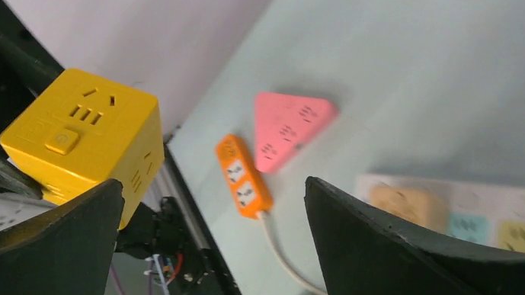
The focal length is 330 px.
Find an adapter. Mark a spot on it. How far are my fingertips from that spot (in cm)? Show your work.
Where the fingertips would meet: pixel (213, 183), depth: about 14.9 cm
Adapter: pixel (82, 139), depth: about 15.8 cm
Ahead = object depth - fingertip depth = 15.8 - 14.9 = 0.9 cm
Right of the fingertips: about -6.3 cm
Down from the fingertips: about -2.0 cm
Straight-line distance = sqrt(ahead^2 + right^2 + down^2) = sqrt(0.9^2 + (-6.3)^2 + (-2.0)^2) = 6.7 cm
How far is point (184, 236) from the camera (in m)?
0.638
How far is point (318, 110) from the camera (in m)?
0.479
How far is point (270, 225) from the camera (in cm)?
51.4
